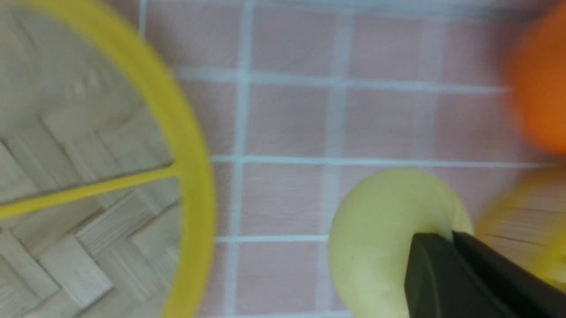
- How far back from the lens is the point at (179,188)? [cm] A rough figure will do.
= 17
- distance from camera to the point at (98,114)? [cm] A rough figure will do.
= 17
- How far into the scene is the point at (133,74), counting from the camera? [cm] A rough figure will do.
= 18
